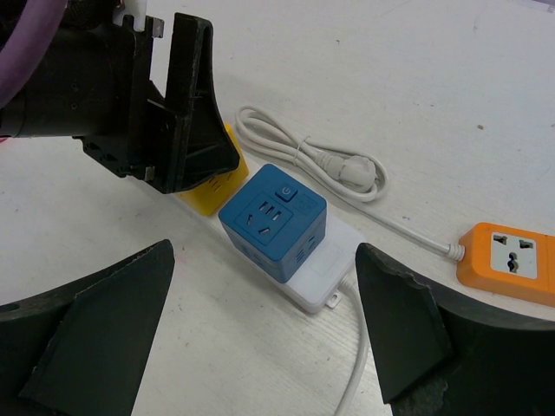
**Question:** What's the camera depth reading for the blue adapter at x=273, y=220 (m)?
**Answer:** about 0.243 m

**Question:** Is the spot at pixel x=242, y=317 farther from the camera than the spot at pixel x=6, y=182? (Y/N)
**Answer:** N

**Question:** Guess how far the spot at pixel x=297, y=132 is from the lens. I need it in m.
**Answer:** about 0.382 m

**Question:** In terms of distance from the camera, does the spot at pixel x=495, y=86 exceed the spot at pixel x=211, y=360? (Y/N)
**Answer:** Y

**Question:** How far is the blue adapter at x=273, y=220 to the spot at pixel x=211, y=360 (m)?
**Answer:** about 0.137 m

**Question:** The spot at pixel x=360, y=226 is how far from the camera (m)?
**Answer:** about 0.325 m

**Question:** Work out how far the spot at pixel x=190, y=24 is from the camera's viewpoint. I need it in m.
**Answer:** about 0.173 m

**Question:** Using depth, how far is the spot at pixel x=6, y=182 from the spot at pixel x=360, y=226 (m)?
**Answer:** about 0.403 m

